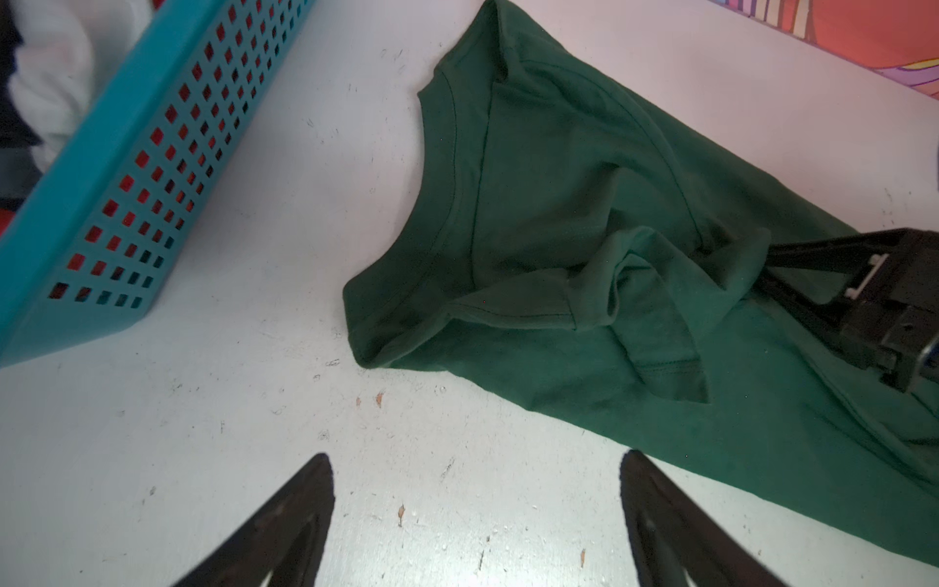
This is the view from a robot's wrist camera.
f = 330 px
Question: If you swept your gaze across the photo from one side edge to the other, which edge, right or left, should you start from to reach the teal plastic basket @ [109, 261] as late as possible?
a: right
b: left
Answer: a

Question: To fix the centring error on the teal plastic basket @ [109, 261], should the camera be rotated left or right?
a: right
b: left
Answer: b

